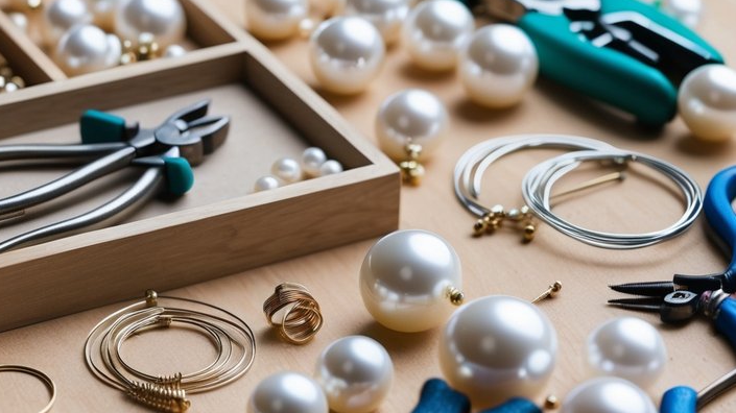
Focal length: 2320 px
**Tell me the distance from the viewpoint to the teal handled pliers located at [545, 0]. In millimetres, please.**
~872 mm

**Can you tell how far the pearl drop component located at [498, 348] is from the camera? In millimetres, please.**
~678 mm

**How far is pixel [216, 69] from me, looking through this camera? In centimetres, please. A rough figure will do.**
~83 cm

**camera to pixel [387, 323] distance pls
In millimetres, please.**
~725 mm

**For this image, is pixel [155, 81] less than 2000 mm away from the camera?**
yes

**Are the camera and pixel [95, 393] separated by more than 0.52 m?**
yes

